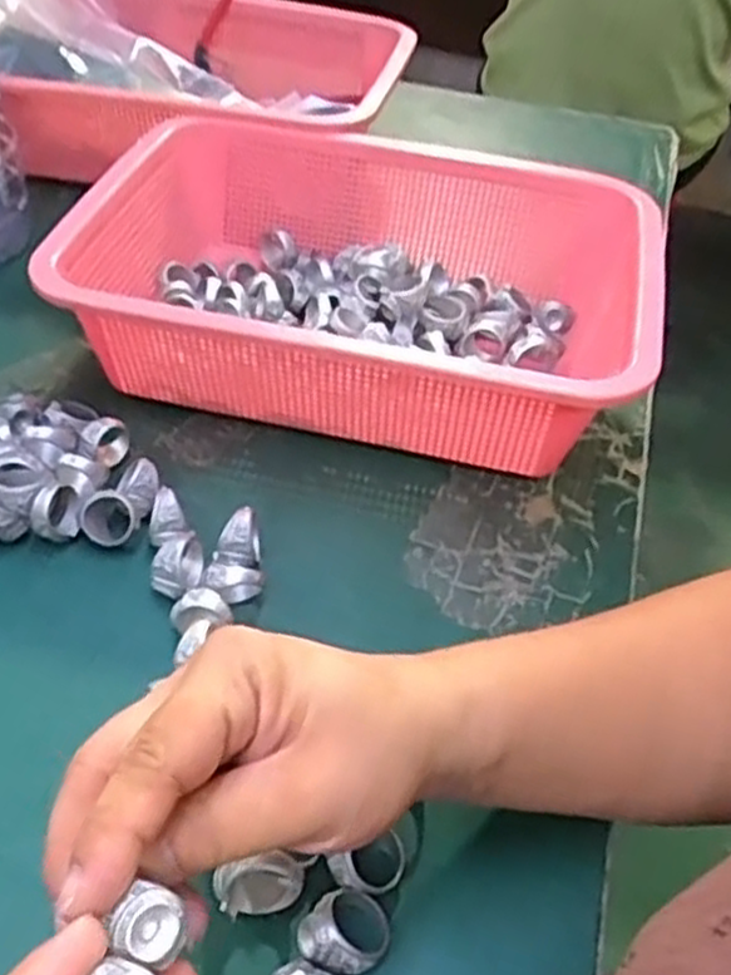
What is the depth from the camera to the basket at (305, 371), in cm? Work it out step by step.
Edge pixels: (28, 259), (662, 363)
True size across the line of sight ≈ 35.4 cm
Apparent size = √((662 - 28)² + (363 - 259)²) = 642 px
Focal length ≈ 920 px
Depth = focal length × true size / apparent size = 920 × 35.4 / 642 = 50.7 cm
